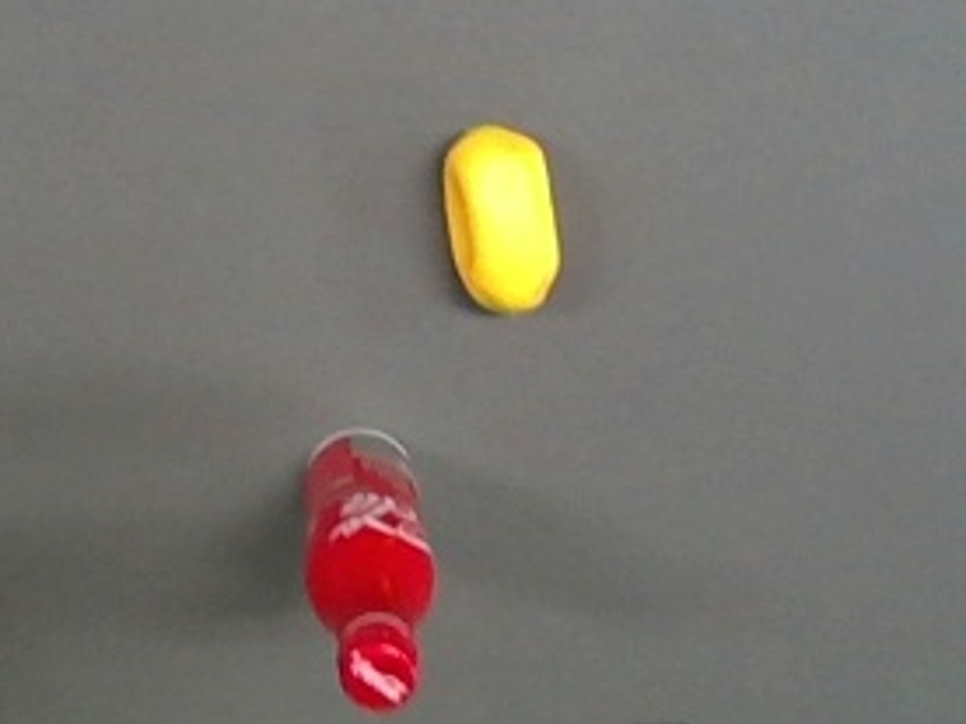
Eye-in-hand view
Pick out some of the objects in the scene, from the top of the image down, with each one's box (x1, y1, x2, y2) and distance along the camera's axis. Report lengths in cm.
1. yellow object: [444, 126, 560, 315]; 57.0 cm
2. red bottle: [304, 430, 438, 714]; 51.4 cm

